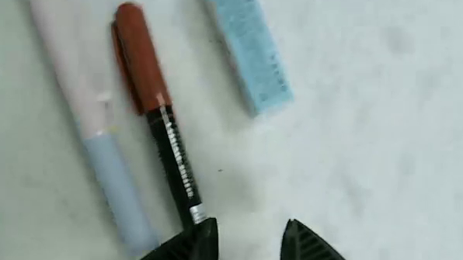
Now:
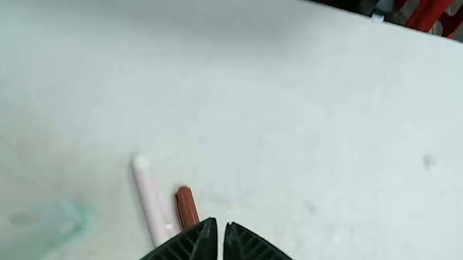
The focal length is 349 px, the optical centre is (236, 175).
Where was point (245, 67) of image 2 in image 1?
out of view
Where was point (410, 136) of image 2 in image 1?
out of view
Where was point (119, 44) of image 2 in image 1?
out of view
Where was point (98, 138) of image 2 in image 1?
out of view
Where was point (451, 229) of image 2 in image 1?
out of view
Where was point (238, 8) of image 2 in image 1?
out of view
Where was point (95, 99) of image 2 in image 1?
out of view
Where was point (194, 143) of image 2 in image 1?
out of view
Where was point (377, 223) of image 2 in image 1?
out of view
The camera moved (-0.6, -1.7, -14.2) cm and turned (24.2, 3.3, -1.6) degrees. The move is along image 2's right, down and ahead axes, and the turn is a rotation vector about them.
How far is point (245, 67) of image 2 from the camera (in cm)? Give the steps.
Match in image 1: out of view, so can't triangulate
Estimated depth ≈ 36.9 cm
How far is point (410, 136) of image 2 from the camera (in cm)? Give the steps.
Match in image 1: out of view, so can't triangulate
Estimated depth ≈ 37.1 cm
